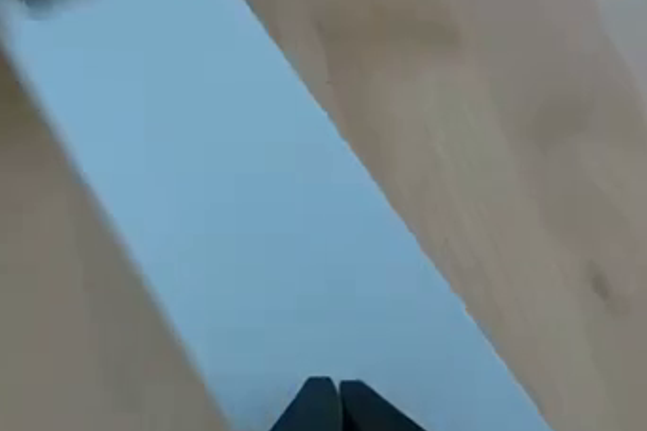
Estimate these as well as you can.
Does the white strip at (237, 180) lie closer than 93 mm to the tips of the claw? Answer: yes
